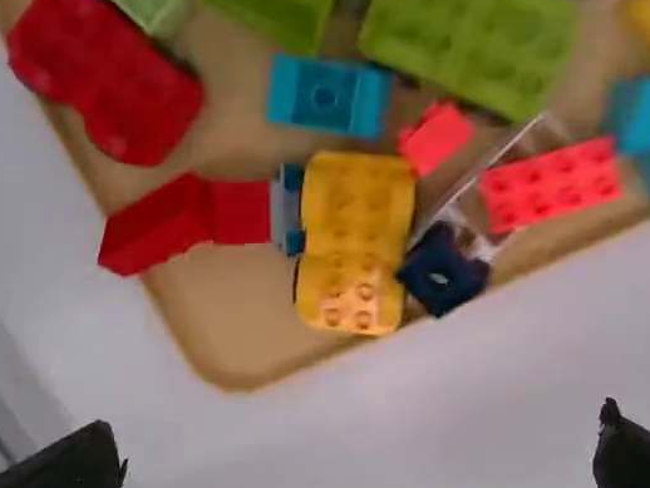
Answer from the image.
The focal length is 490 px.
* **distance to the spot at pixel column 606, row 330 minus distance to the spot at pixel column 409, row 14:** 4 cm
* **depth to the dark blue block at pixel column 443, row 272:** 23 cm
* **the spot at pixel column 30, row 167 distance from viewpoint:** 30 cm
* **the dark blue block at pixel column 443, row 272 → the spot at pixel column 409, row 14 length:** 12 cm
* **depth reading for the spot at pixel column 49, row 34:** 25 cm
